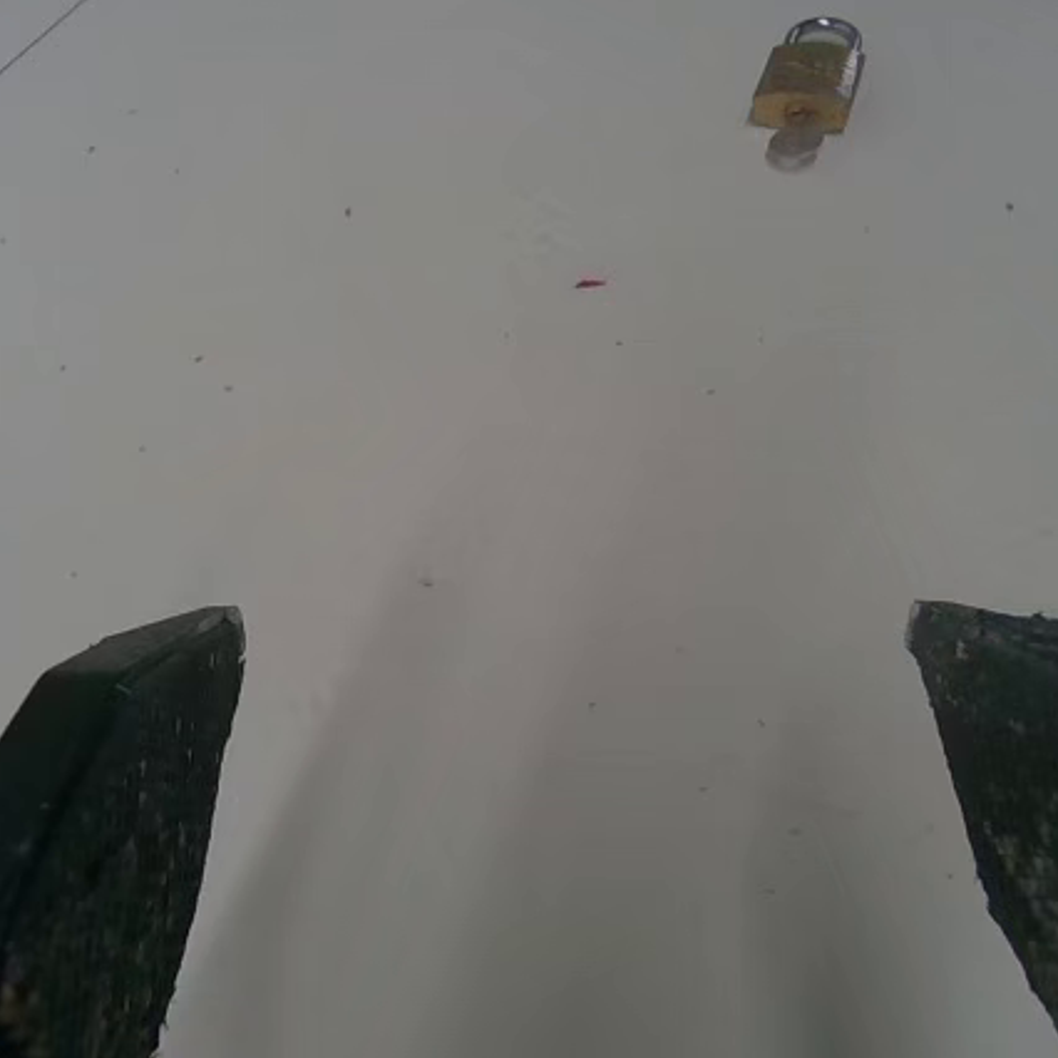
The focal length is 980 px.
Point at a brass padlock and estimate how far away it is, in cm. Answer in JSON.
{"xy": [808, 85], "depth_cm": 23.9}
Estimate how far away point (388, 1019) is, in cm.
14.4
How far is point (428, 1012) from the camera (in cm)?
14.4
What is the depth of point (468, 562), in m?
0.190
